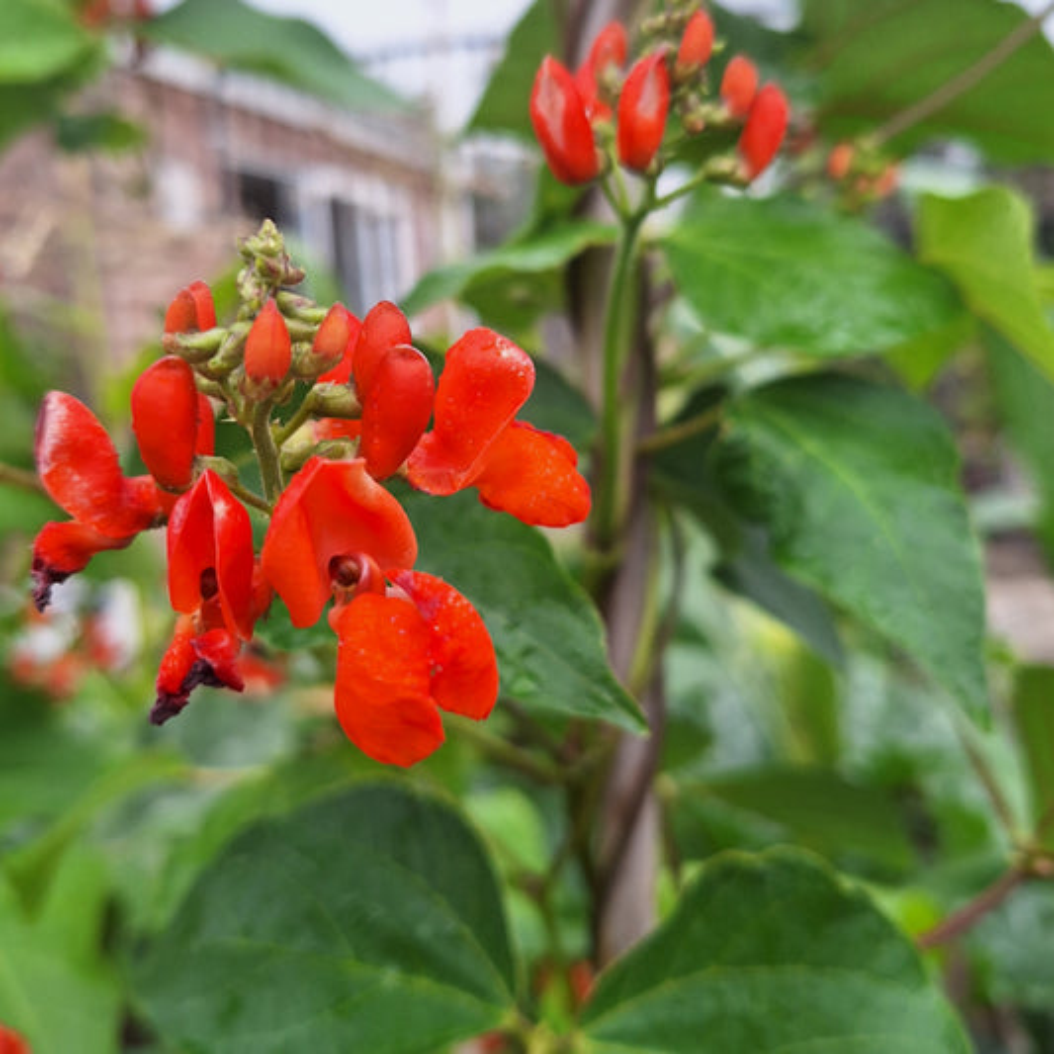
**The red flower pair at pixel (376, 612) — how long is it (centimeters)? Reply in plain English.**
Taking its longest dimension, the red flower pair at pixel (376, 612) measures about 2.8cm.

**The red flower at pixel (208, 594) — how long is it (centimeters)? Reply in plain English.**
Taking its longest dimension, the red flower at pixel (208, 594) measures about 2.2cm.

**Is the flower cluster at pixel (309, 497) more than 11cm wide, edge to edge?**
no

